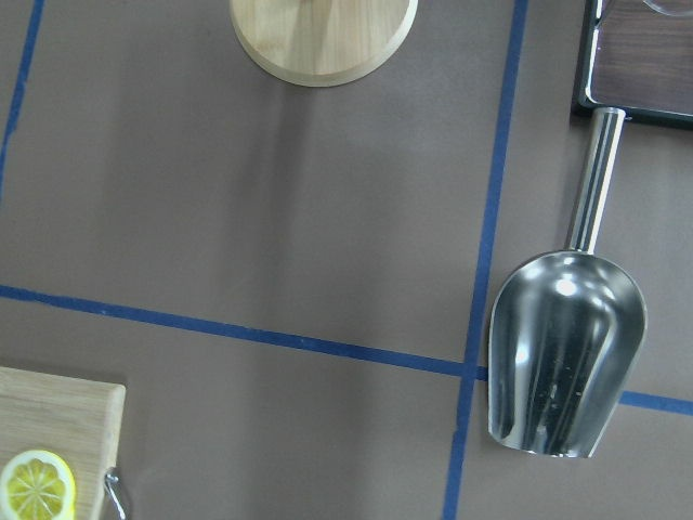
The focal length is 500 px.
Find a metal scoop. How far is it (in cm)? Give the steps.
Pixel: (569, 316)
Edge pixels: (527, 263), (644, 310)
Size in the image = √((644 - 527)² + (310 - 263)²) = 126 px
Actual size ≈ 8.0 cm
Depth = focal length · actual size / size in the image = 500 · 8.0 / 126 = 31.7 cm
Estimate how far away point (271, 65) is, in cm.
39.9
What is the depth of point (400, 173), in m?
0.39
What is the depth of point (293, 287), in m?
0.39
